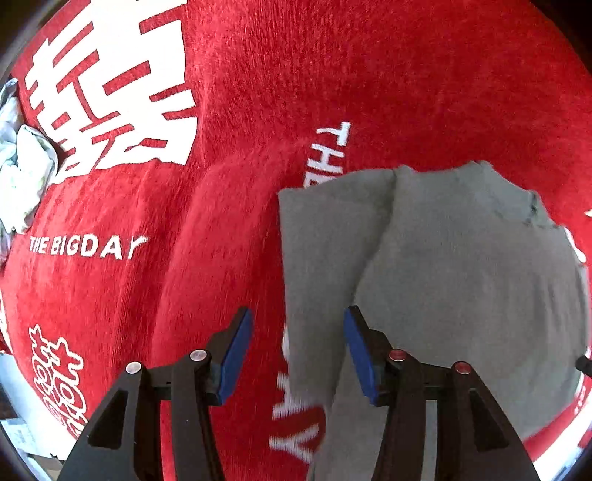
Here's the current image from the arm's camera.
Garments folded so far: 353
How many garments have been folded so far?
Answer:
353 garments
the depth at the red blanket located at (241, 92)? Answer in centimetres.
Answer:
16.7 centimeters.
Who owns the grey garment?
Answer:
The photo can't show who owns the grey garment, so I can't tell.
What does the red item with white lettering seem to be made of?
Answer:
Soft, fuzzy fabric
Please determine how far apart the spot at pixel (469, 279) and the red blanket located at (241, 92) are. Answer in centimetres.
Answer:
24.6 centimeters.
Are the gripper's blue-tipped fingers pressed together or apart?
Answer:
The blue-tipped fingers are apart, with a gap between them.
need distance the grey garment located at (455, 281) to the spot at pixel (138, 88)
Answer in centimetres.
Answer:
36.9 centimeters.
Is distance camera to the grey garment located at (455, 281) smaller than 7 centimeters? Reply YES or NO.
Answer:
NO.
